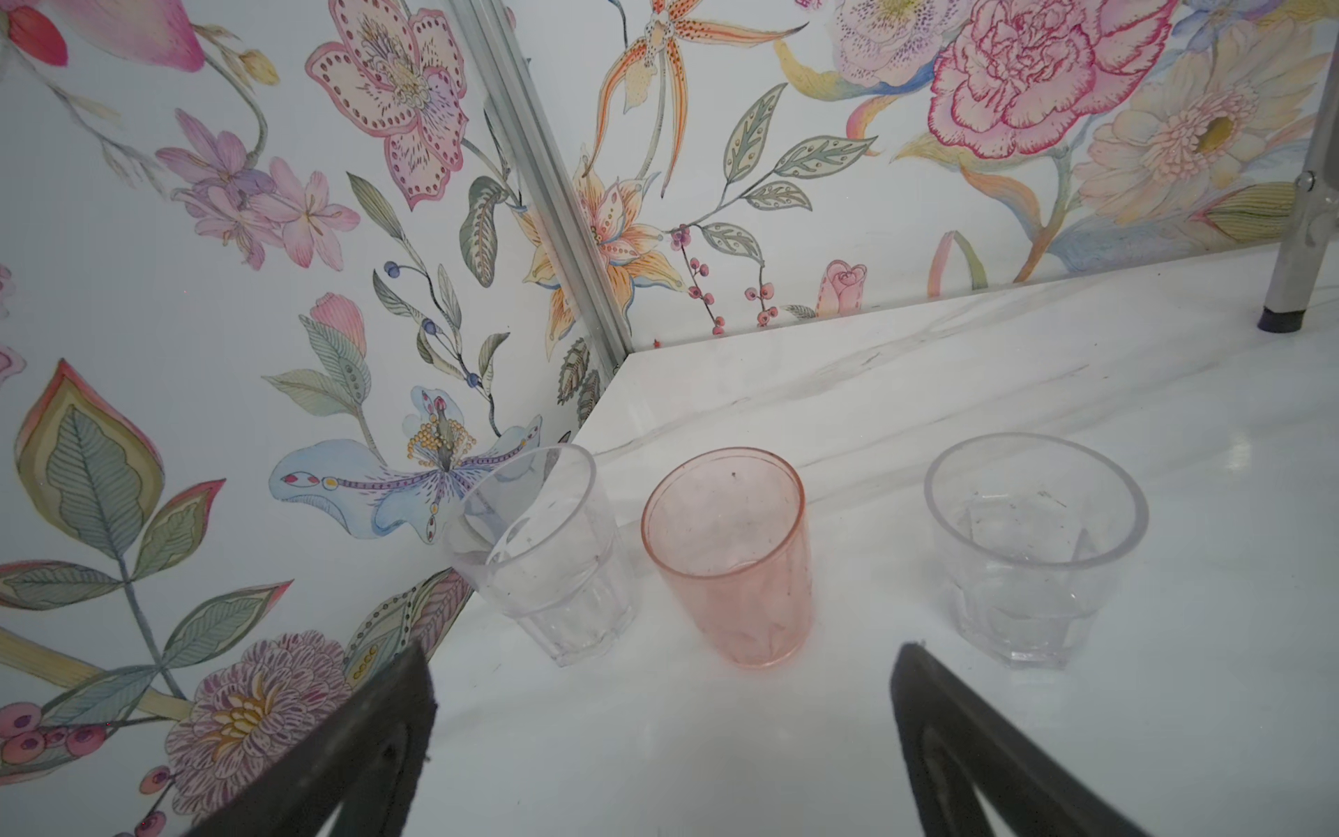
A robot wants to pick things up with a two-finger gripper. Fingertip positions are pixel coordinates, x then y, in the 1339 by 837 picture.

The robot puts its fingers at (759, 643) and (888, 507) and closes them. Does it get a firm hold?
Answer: No

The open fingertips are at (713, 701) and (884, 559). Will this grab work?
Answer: No

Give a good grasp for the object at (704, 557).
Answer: [[644, 581], [823, 513]]

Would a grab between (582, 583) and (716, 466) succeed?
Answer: No

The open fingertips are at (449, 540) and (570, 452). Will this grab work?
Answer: No

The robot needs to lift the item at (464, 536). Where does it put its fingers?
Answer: [[480, 626], [630, 507]]

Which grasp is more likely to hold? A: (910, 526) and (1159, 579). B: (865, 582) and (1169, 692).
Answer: A

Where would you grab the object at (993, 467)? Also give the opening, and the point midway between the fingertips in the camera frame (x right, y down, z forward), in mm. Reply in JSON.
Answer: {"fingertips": [[900, 522], [1178, 580]], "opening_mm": 87, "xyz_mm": [142, 52, 187]}

